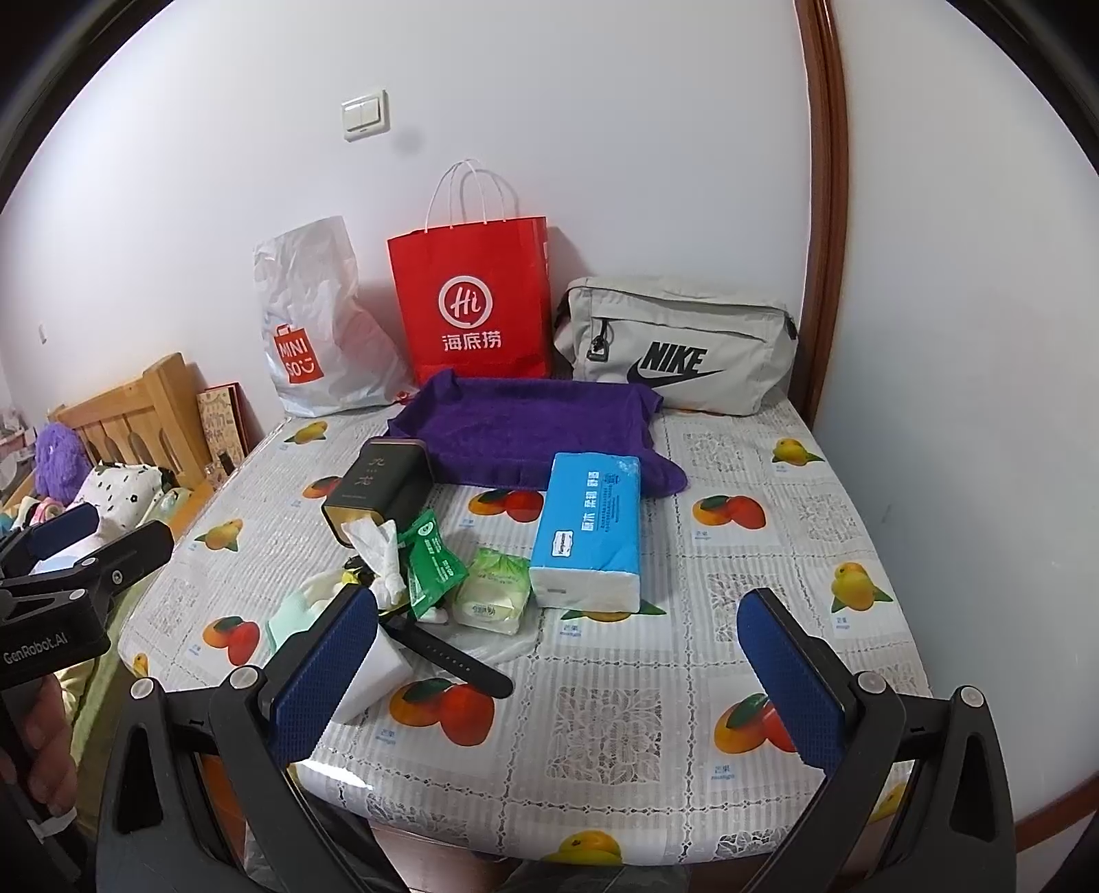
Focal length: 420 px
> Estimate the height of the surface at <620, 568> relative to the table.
around 53mm
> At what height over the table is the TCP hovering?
around 204mm
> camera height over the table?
around 310mm
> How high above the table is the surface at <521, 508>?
around 0mm
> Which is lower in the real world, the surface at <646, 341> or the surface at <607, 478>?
the surface at <607, 478>
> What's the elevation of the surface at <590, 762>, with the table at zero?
around 0mm
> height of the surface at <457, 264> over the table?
around 221mm
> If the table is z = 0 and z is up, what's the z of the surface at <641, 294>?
around 166mm
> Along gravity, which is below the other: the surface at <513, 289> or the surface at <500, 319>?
the surface at <500, 319>
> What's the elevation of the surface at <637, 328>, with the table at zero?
around 119mm
